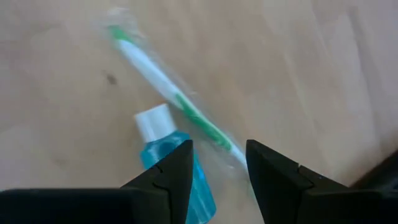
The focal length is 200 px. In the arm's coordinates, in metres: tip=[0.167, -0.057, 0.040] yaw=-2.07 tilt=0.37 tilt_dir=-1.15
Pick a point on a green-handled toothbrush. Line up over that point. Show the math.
Green-handled toothbrush: pixel (177, 102)
Where the gripper would land: (199, 134)
Error right in the picture ≈ -0.017 m
Error up in the picture ≈ 0.024 m
Picture right, in the arm's axes = (cos(yaw), sin(yaw)) = (cos(-2.07), sin(-2.07)) = (-0.479, -0.878)
Picture up, in the arm's axes = (-sin(yaw), cos(yaw)) = (0.878, -0.479)
Move = error right × picture right + error up × picture up = -0.017 × (-0.479, -0.878) + 0.024 × (0.878, -0.479) = (0.029, 0.003) m
Target = tip + move = (0.167, -0.057) + (0.029, 0.003) = (0.196, -0.054) m
Distance to move = √(0.029² + 0.003²) = 0.029 m
Already lined up (within 0.02 m)? 0.029 ≥ 0.02, so no
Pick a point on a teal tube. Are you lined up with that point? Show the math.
Teal tube: pixel (200, 195)
Where the gripper would land: (199, 134)
Error right in the picture ≈ -0.001 m
Error up in the picture ≈ -0.044 m
Picture right, in the arm's axes = (cos(yaw), sin(yaw)) = (cos(-2.07), sin(-2.07)) = (-0.479, -0.878)
Picture up, in the arm's axes = (-sin(yaw), cos(yaw)) = (0.878, -0.479)
Move = error right × picture right + error up × picture up = -0.001 × (-0.479, -0.878) + (-0.044) × (0.878, -0.479) = (-0.038, 0.022) m
Target = tip + move = (0.167, -0.057) + (-0.038, 0.022) = (0.129, -0.035) m
Distance to move = √((-0.038)² + 0.022²) = 0.044 m
Lined up (within 0.02 m)? 0.044 ≥ 0.02, so no
